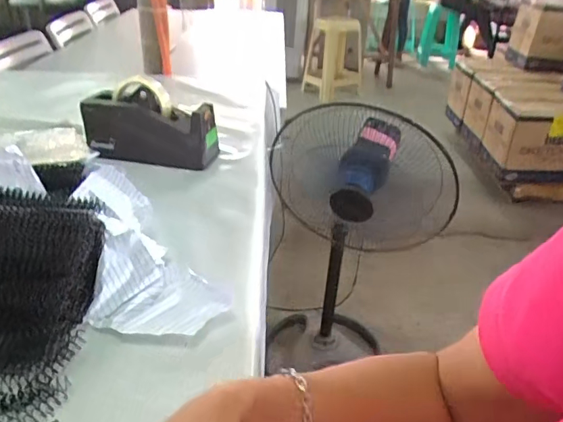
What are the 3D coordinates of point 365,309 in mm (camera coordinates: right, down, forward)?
(261, 307, 1502)

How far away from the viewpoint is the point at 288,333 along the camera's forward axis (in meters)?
1.498

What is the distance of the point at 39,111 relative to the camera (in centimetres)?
125.0

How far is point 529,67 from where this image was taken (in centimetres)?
200.2

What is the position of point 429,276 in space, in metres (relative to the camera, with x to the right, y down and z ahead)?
(0.494, 0.219, 1.612)

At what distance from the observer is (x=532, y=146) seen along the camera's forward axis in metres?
1.940

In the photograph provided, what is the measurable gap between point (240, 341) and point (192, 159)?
0.356m

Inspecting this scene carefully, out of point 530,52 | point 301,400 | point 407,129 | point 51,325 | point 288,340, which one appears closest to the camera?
point 301,400

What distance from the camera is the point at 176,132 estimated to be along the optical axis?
705mm

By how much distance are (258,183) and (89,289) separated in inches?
12.97

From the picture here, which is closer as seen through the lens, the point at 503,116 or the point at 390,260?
the point at 390,260

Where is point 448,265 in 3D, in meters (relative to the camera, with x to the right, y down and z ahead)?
(0.567, 0.186, 1.638)

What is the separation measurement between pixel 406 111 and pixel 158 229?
2094mm

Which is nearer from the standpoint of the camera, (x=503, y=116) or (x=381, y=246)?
(x=381, y=246)

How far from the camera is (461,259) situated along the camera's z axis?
168.1cm

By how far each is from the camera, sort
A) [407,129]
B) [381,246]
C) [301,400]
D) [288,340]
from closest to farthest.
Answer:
[301,400]
[407,129]
[381,246]
[288,340]

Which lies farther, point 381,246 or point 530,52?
point 530,52

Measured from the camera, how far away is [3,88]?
123.1cm

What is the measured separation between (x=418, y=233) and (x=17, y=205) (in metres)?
0.841

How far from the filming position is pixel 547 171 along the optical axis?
2.039 meters

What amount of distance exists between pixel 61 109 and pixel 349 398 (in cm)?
116.7

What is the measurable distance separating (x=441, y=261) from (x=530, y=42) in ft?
3.196

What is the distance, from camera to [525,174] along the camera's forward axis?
2030 millimetres
